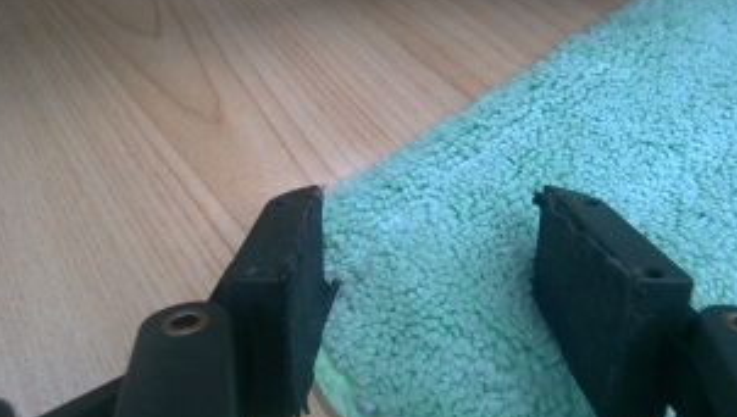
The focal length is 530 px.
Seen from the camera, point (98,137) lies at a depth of 0.137 metres.
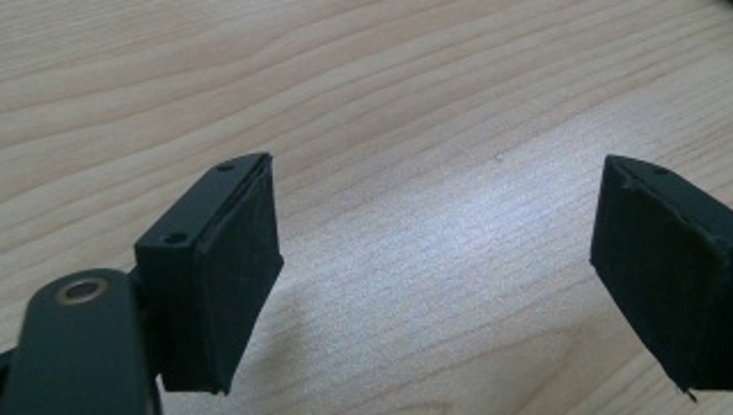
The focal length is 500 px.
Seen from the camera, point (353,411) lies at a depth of 0.116 metres.
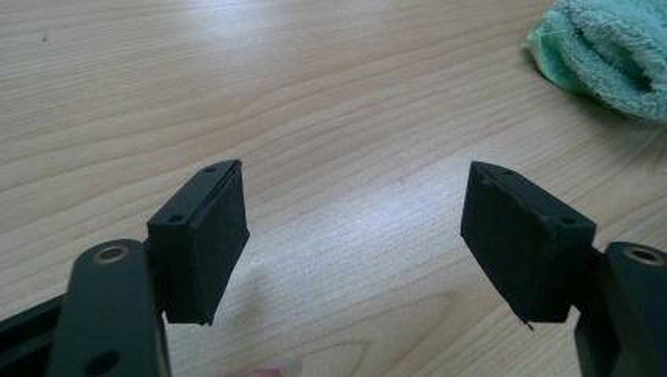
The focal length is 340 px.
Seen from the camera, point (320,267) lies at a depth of 0.135 metres.
